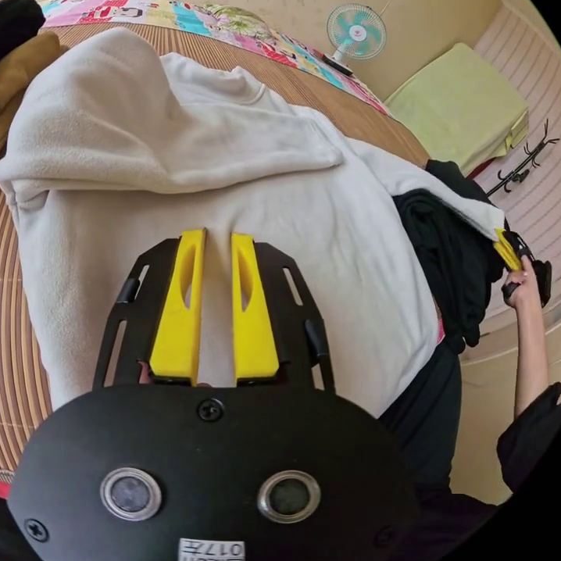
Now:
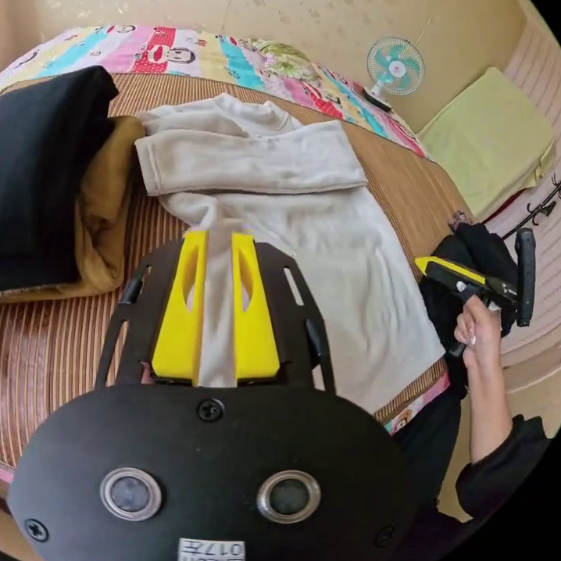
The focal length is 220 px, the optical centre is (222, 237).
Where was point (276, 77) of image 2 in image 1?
[226, 31]
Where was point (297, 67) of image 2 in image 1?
[251, 26]
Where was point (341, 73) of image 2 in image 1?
[301, 39]
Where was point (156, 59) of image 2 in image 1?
[102, 16]
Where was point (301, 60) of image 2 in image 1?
[256, 21]
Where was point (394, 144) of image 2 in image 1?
[355, 98]
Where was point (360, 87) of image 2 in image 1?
[320, 53]
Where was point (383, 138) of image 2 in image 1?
[342, 90]
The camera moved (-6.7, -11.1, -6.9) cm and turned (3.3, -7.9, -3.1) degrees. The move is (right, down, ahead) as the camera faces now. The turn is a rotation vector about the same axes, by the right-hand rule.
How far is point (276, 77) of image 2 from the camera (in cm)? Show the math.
Same point in image 1: (226, 31)
Lens distortion: too large to triangulate
Depth by eye ≈ 73.1 cm
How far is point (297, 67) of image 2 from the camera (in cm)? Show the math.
Same point in image 1: (251, 26)
Lens distortion: too large to triangulate
Depth by eye ≈ 81.9 cm
